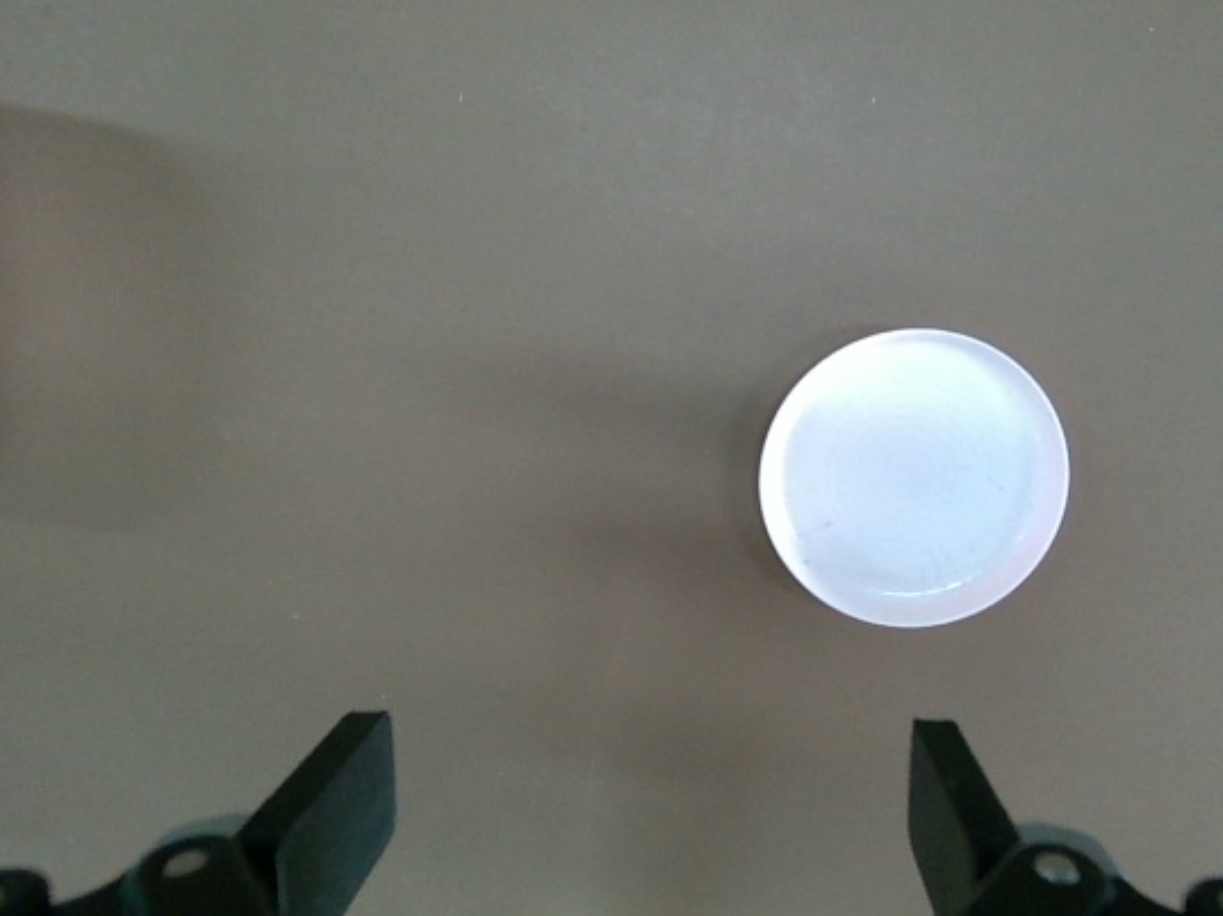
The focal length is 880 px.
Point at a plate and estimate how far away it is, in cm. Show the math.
Pixel: (912, 470)
Edges: (805, 587), (1023, 369)
Span in the image = sqrt((1023 - 805)^2 + (587 - 369)^2) = 308 px
Physical span ≈ 18.5 cm
Depth = focal length * physical span / span in the image = 880 * 18.5 / 308 = 52.9 cm
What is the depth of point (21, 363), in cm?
55.6
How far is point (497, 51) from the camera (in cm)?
51.2
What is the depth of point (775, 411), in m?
0.54
